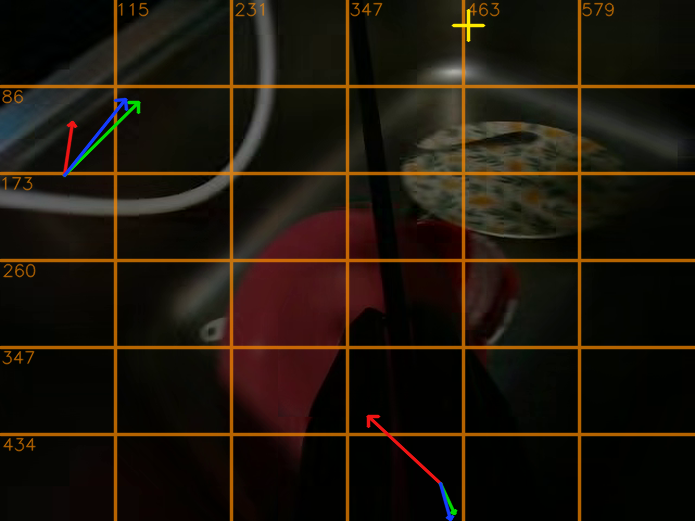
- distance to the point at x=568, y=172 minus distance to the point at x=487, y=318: 75 millimeters
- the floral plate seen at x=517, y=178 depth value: 380 millimeters
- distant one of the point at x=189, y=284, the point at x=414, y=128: the point at x=414, y=128
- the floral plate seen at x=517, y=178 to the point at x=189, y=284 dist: 293 millimeters
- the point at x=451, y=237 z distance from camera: 327 millimeters
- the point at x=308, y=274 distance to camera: 311 millimeters
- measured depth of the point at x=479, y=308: 310 millimeters
